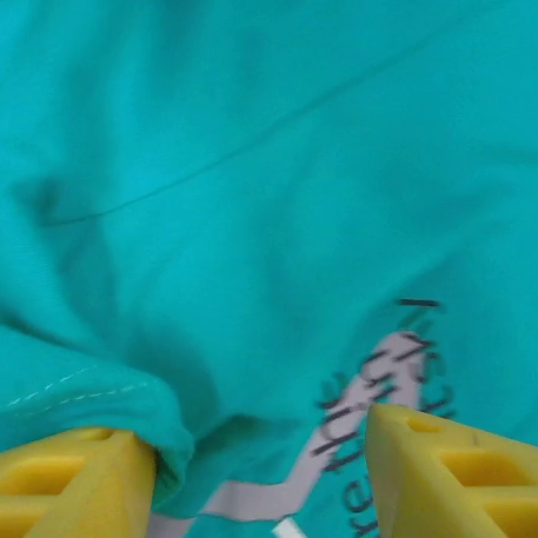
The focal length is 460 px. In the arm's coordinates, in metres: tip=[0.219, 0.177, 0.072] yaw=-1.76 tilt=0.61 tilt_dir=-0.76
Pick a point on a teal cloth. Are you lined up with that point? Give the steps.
Teal cloth: at (170, 191)
Spot straight below the gripper: (204, 383)
Offset right in the picture ~ -0.010 m
Offset up in the picture ~ 0.057 m
Picture right, in the arm's axes = (cos(yaw), sin(yaw)) = (cos(-1.76), sin(-1.76)) = (-0.188, -0.982)
Picture up, in the arm's axes = (-sin(yaw), cos(yaw)) = (0.982, -0.188)
Move = offset right * picture right + offset up * picture up = -0.010 * (-0.188, -0.982) + 0.057 * (0.982, -0.188) = (0.058, -0.001) m
Target = tip + move = (0.219, 0.177) + (0.058, -0.001) = (0.277, 0.176) m
Length of the move = sqrt(0.058**2 + (-0.001)**2) = 0.058 m
Lined up (within 0.02 m)? 0.058 >= 0.02, so no
